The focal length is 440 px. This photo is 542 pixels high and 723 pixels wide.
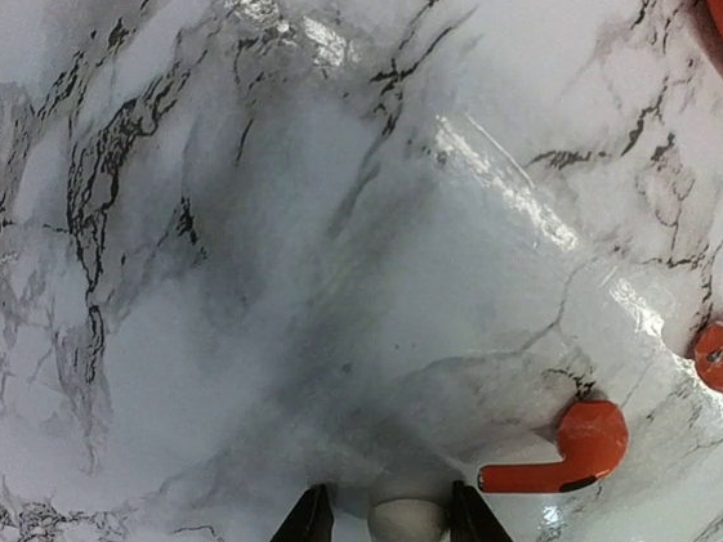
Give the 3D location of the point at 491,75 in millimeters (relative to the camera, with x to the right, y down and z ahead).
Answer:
(20, -31, 61)

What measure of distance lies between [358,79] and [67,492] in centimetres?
13.7

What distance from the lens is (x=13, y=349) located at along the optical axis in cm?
8.3

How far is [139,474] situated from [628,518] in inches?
5.36

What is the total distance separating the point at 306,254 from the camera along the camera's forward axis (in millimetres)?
72

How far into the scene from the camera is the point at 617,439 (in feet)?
0.230

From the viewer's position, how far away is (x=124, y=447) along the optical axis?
9.1 centimetres

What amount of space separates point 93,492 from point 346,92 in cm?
12.4

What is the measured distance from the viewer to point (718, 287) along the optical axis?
7.1 centimetres

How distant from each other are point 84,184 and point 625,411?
4.77 inches

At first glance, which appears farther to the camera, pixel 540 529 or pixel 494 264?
pixel 540 529

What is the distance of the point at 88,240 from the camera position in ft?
0.239

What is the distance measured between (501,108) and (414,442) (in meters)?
0.066

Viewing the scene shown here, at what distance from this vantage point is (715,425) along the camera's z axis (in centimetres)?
8.3

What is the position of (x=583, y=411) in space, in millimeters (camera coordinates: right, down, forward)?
(44, 28, 76)

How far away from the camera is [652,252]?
0.227ft

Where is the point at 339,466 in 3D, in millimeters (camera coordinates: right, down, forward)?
(-5, 43, 88)

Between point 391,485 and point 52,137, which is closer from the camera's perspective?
point 52,137

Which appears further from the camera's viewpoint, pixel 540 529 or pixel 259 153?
pixel 540 529

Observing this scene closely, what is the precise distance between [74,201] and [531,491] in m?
0.106

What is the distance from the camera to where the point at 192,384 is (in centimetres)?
8.3
